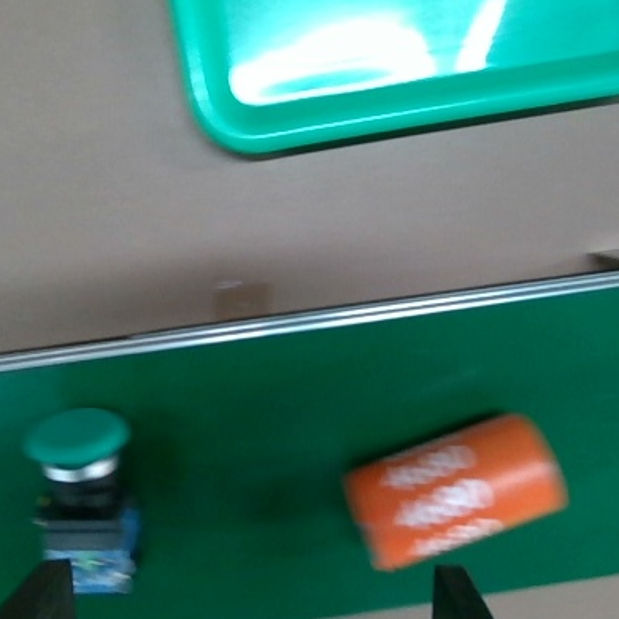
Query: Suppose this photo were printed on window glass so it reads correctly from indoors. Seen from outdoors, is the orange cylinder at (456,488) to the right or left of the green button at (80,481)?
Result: left
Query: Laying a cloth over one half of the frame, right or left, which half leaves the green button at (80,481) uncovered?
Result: right
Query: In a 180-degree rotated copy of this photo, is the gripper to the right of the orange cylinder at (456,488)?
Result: yes
